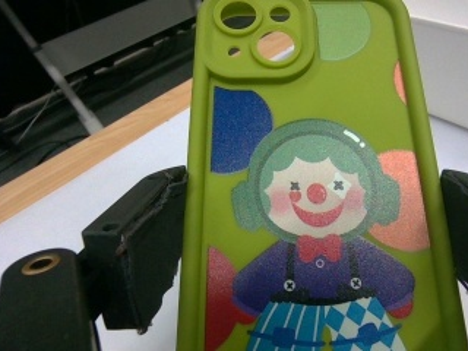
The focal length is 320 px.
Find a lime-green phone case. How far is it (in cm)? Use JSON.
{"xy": [318, 263], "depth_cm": 8.0}
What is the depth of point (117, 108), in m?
1.63
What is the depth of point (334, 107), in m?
0.09
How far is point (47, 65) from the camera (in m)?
1.32
